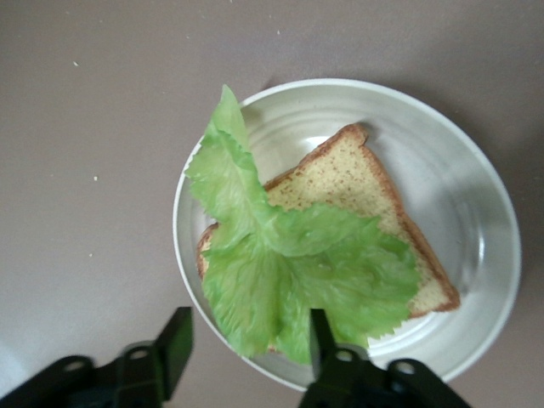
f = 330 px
depth of the ruffled green lettuce leaf at (289, 263)
[centimetres] Use a full sentence.
Answer:
The distance from the camera to the ruffled green lettuce leaf at (289, 263) comes out to 18.1 cm.
depth of point (127, 246)
[centimetres] Use a full sentence.
Answer:
The distance from the camera to point (127, 246) comes out to 28.0 cm.
depth of point (178, 75)
[centimetres] Use a full sentence.
Answer:
The distance from the camera to point (178, 75) comes out to 22.0 cm.
depth of point (240, 154)
[centimetres] Use a full sentence.
Answer:
The distance from the camera to point (240, 154) comes out to 17.1 cm.
depth of point (421, 306)
[centimetres] Use a full sentence.
Answer:
The distance from the camera to point (421, 306) comes out to 18.1 cm.
depth of point (488, 376)
[centimetres] Use a full sentence.
Answer:
The distance from the camera to point (488, 376) comes out to 20.1 cm.
Please determine how far apart point (240, 154) and the ruffled green lettuce leaf at (289, 263) are. [centimetres] Use a full sentence.
Answer:
From point (240, 154) to the ruffled green lettuce leaf at (289, 263) it is 6.5 cm.
How far off is point (425, 19) from whoever took this picture in centimetres? Use a full sentence.
Answer:
Measured from the camera, point (425, 19) is 16.4 cm away.
